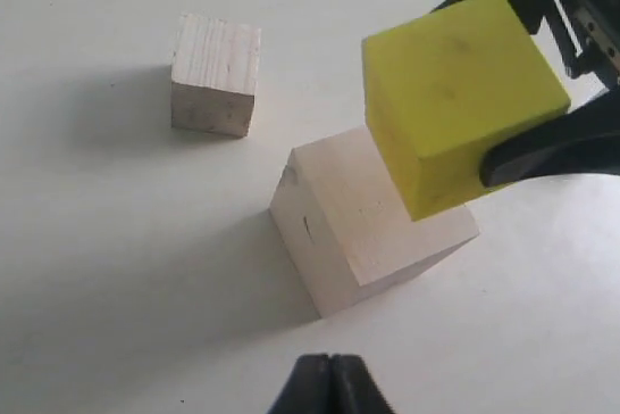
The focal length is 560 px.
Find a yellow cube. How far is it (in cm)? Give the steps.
Position in the image: (459, 79)
Endpoints: (375, 139), (545, 61)
Size in pixels = √((545 - 375)² + (139 - 61)²) = 187 px
Real size ≈ 6.9 cm
Distance = focal length × real size / size in pixels = 560 × 6.9 / 187 = 20.7 cm
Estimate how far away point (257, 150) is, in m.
0.373
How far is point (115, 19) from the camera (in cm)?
38.0
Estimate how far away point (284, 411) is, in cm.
9.1
